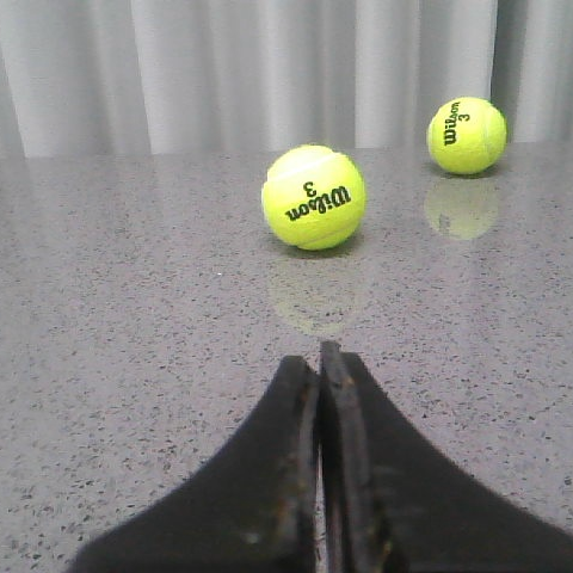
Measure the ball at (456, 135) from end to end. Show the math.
Real size ≈ 6.7 cm
Edge pixels: (427, 135), (506, 135)
Apparent size = 506 − 427 = 79 px
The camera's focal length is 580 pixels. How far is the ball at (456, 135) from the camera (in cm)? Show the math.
Depth = focal length × real size ÷ apparent size = 580 × 6.7 ÷ 79 = 49.2 cm
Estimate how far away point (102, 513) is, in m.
0.20
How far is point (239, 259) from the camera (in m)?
0.39
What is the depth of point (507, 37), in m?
0.63
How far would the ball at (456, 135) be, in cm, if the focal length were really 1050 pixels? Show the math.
Depth = focal length × real size ÷ apparent size = 1050 × 6.7 ÷ 79 = 89.1 cm
